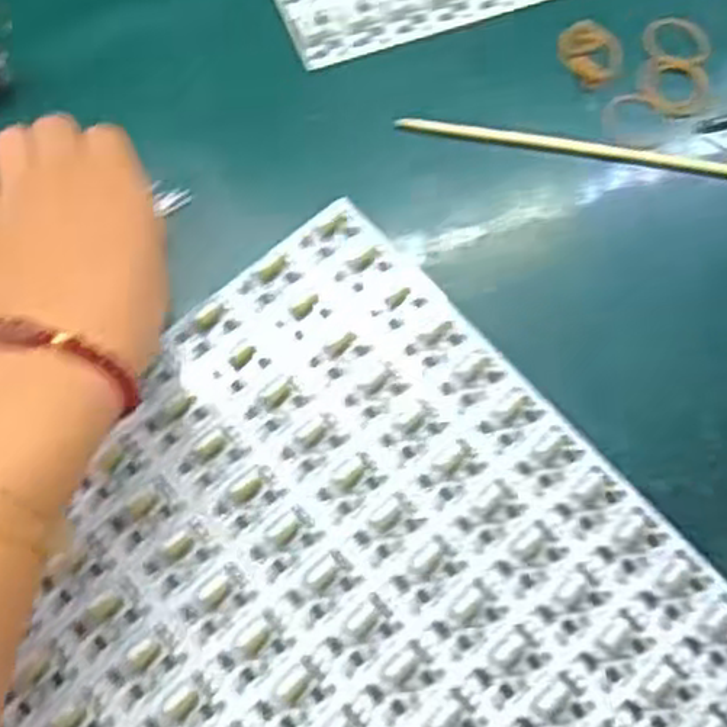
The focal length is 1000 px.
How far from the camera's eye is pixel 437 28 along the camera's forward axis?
0.491 meters

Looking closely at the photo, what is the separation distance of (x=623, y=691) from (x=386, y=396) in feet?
0.468

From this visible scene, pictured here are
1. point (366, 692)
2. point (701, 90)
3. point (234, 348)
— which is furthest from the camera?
point (701, 90)

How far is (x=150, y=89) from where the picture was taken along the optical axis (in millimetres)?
453

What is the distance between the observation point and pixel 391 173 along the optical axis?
0.465m

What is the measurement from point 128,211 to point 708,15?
1.039 ft

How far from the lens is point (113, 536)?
39.5cm

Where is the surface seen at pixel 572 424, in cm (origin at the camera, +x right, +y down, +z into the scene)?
(8.7, 2.5, 43.4)

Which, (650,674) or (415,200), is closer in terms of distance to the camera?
(650,674)

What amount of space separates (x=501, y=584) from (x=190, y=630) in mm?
122

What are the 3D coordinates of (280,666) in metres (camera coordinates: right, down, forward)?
(-0.032, 0.114, 0.386)

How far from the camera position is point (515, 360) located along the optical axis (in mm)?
441

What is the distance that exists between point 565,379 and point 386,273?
8.9cm

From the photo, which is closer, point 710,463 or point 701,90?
point 710,463

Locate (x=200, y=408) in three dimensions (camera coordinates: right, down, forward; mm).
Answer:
(-68, 19, 415)

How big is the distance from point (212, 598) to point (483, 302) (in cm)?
17.0

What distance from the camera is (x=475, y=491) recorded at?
41.8cm

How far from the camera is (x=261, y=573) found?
1.302ft

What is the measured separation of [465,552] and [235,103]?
0.747ft

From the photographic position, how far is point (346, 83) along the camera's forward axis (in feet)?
1.564

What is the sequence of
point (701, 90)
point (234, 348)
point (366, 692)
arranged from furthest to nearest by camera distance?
point (701, 90) > point (234, 348) > point (366, 692)

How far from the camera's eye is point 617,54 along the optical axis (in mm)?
496
